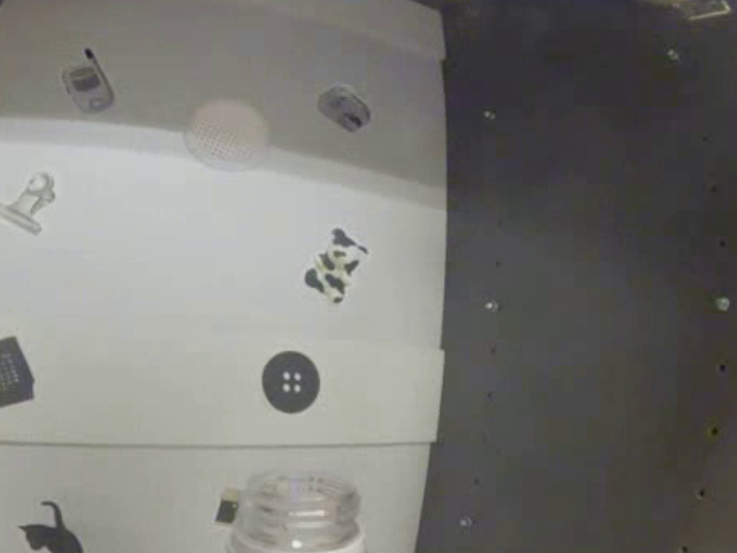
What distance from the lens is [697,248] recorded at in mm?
224

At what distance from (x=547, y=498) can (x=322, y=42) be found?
410mm

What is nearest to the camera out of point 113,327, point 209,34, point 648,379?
point 648,379

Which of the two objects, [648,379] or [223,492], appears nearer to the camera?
[648,379]

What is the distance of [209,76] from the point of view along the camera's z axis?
0.333m

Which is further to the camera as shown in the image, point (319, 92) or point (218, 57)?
point (319, 92)

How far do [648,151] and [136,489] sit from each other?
0.374 m

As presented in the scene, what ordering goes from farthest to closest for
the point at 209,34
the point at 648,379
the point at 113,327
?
the point at 209,34
the point at 113,327
the point at 648,379

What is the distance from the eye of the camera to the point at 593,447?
253 millimetres

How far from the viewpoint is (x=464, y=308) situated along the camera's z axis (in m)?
0.375

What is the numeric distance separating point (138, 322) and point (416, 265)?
0.205 metres

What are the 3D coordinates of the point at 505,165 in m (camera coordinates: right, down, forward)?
(0.100, -0.095, 0.362)

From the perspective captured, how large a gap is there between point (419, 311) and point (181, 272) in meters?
0.175

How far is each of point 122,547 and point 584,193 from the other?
376 mm

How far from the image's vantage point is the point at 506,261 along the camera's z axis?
34.6 cm

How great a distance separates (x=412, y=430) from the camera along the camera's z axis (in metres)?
0.360

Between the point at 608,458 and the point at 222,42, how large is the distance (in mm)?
400

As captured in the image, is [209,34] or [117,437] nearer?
[117,437]

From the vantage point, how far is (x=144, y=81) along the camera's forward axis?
0.309m

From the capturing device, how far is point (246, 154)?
1.102 ft

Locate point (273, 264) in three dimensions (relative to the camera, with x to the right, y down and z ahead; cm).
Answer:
(-6.0, -1.0, 33.0)

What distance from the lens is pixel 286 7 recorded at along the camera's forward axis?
38.0 cm

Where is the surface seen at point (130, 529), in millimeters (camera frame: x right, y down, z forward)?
(-142, 168, 249)
